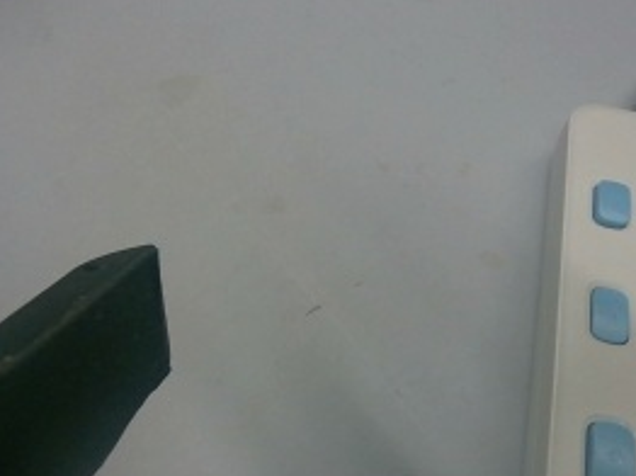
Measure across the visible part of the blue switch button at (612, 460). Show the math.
Real size: about 1.3 cm
Edges: (586, 460), (634, 460)
Apparent size = 634 - 586 = 48 px
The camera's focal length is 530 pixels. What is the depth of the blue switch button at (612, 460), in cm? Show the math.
Depth = focal length * real size / apparent size = 530 * 1.3 / 48 = 14.4 cm
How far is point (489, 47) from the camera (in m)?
0.275
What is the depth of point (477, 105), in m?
0.252
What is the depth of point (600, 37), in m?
0.279
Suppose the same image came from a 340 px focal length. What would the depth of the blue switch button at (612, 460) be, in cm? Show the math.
Depth = focal length * real size / apparent size = 340 * 1.3 / 48 = 9.2 cm
